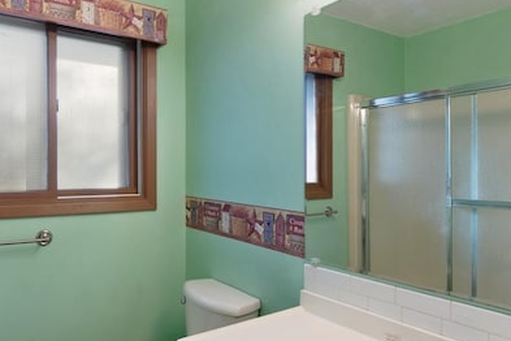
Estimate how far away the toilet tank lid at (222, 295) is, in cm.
158.1
